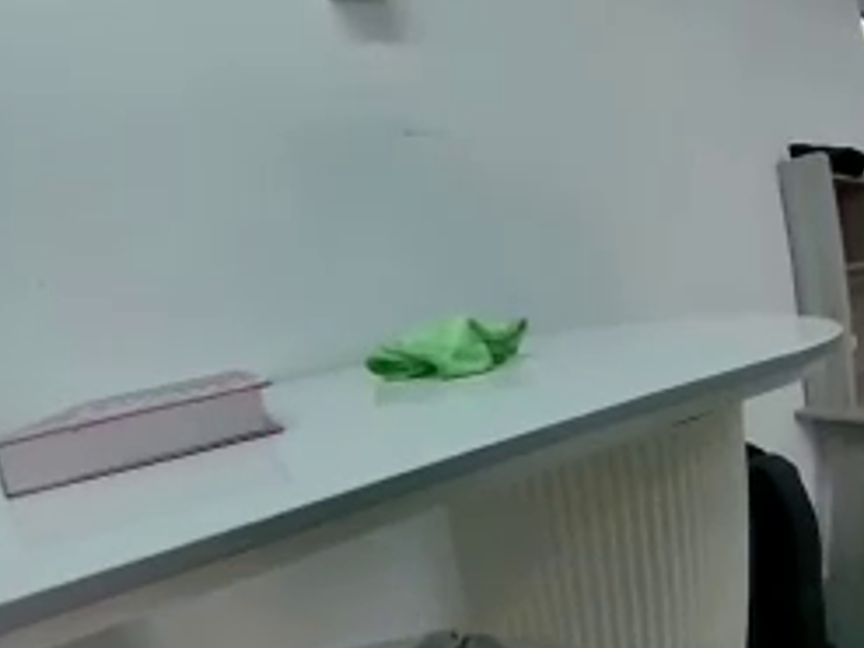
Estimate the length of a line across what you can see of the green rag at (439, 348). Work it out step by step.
Real size ≈ 12.6 cm
Edge pixels: (372, 348), (519, 348)
Size in the image = 519 - 372 = 147 px
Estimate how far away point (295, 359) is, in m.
0.65
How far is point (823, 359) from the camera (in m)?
0.30
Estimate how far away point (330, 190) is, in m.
0.65
